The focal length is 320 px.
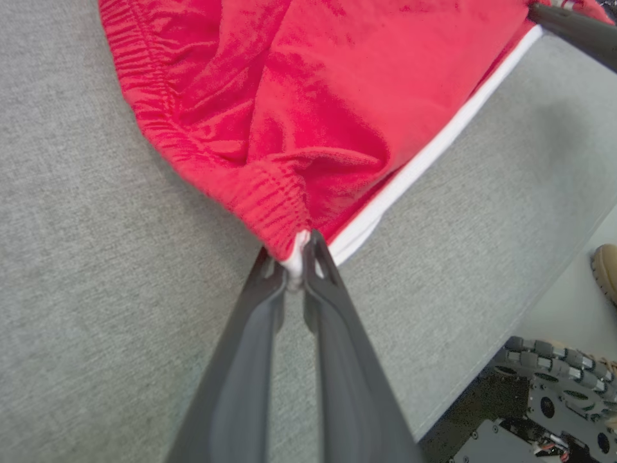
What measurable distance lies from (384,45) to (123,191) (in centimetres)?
15.3

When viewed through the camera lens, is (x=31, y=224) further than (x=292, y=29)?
No

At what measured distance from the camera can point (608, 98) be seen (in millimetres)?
353

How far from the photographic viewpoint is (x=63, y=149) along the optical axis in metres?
0.112

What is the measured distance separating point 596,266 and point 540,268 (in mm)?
751

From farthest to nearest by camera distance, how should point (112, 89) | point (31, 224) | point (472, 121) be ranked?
point (472, 121)
point (112, 89)
point (31, 224)

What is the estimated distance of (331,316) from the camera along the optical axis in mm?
73

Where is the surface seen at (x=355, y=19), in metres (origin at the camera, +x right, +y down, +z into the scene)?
(0.026, -0.114, 0.164)

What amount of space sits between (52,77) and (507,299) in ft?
0.864

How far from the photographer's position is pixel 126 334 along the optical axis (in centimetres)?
10.5

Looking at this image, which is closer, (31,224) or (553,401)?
(31,224)

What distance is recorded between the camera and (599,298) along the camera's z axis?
739 millimetres

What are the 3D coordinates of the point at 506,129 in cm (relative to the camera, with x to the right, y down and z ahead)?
(14.7, -7.6, 23.6)

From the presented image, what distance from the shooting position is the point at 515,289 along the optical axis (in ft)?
0.661

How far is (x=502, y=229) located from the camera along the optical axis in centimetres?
20.5

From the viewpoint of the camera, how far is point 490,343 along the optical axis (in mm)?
183

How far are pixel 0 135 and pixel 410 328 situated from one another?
0.638ft

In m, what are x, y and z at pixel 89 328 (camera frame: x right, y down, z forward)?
(-0.075, 0.033, 0.101)

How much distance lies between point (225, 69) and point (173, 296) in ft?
0.328

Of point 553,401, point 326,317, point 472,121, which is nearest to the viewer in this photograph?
point 326,317

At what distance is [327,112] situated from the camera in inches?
5.35

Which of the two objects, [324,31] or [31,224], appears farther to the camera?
[324,31]

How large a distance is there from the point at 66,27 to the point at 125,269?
0.394 feet
